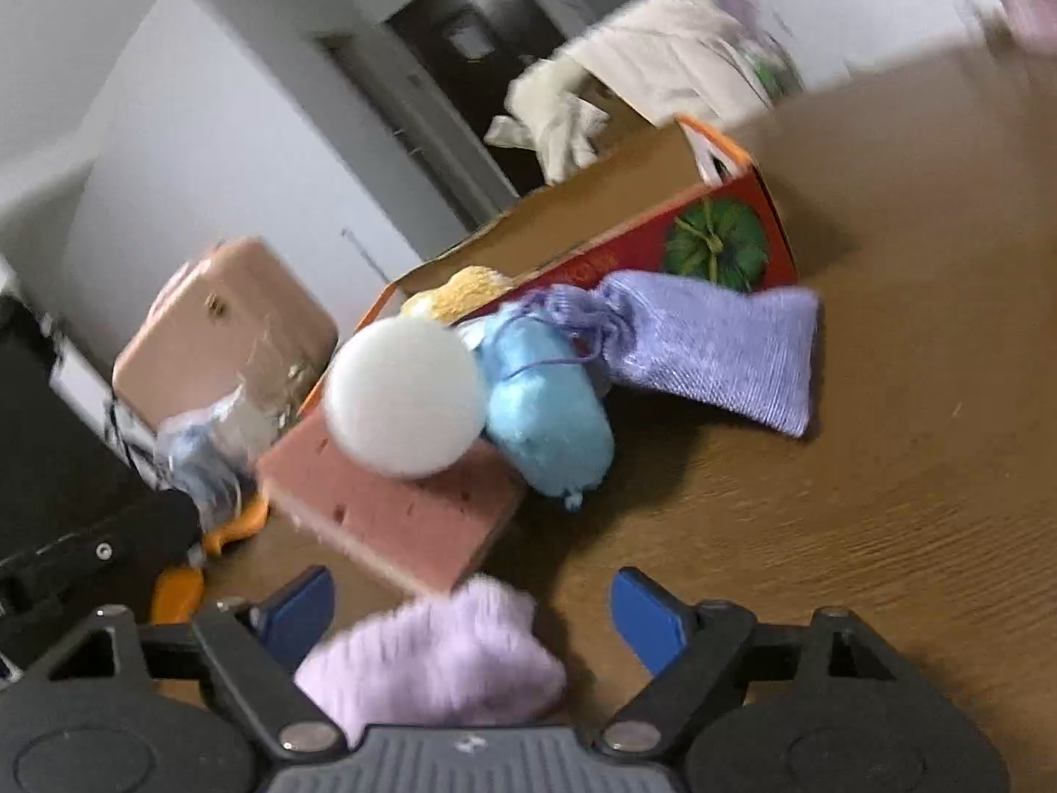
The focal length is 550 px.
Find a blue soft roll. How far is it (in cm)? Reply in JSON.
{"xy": [546, 412], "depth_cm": 19.5}
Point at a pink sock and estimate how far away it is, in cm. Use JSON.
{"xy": [435, 660], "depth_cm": 18.1}
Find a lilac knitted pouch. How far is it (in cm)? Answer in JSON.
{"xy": [713, 349], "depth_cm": 20.7}
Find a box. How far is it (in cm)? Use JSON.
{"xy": [628, 245], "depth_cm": 25.3}
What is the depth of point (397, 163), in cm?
305.2
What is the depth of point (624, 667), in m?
0.171
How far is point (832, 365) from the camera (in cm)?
20.0
